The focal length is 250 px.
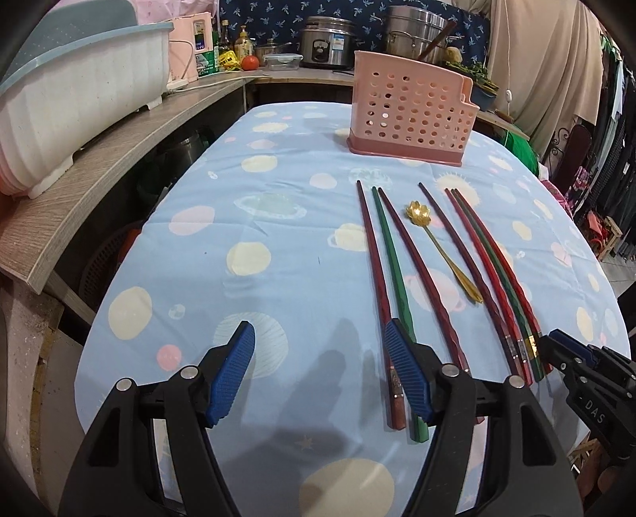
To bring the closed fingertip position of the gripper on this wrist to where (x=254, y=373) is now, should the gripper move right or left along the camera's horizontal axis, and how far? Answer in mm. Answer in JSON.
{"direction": "left", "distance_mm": 38}

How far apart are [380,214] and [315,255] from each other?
80mm

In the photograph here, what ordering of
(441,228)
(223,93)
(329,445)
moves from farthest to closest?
(223,93) > (441,228) > (329,445)

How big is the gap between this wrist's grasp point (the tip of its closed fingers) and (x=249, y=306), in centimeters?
5.5

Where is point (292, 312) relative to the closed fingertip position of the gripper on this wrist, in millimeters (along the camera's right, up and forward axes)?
(-17, -1, 27)

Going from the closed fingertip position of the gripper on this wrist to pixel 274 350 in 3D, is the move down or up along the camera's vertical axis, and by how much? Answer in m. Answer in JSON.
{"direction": "down", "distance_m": 0.022}

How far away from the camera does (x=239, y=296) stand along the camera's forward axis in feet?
0.536

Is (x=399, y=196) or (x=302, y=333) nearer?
(x=302, y=333)

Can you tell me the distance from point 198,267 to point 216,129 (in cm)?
64.6

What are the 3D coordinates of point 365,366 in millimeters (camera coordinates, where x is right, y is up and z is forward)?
(28, -65, 136)

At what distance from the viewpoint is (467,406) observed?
5.3cm

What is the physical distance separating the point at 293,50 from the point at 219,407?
1.287m

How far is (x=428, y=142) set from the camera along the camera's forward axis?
0.293 meters

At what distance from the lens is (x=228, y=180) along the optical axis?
0.257 meters

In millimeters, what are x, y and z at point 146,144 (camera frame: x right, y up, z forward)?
(-203, 134, 213)

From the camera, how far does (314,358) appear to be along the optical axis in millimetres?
139

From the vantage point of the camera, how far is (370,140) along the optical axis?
29.9 cm

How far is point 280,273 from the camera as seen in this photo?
0.178 m

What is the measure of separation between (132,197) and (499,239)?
2.587 feet

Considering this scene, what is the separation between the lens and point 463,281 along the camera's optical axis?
6.96 inches

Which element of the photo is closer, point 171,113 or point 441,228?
point 441,228

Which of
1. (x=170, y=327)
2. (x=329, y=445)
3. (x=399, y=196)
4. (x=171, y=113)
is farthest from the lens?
(x=171, y=113)

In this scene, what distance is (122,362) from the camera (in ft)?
0.392

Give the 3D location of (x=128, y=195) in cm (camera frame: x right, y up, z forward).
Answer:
(-51.9, 17.1, 50.0)

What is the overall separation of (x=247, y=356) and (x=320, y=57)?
3.536 feet

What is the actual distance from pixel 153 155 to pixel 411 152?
1.943ft

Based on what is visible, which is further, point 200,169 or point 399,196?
point 200,169
